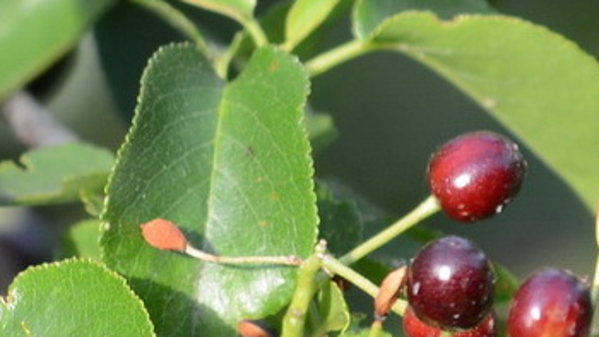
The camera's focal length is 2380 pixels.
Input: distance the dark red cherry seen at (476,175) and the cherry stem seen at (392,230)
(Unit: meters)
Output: 0.010m
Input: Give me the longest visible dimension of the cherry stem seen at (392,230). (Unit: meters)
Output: 0.011m
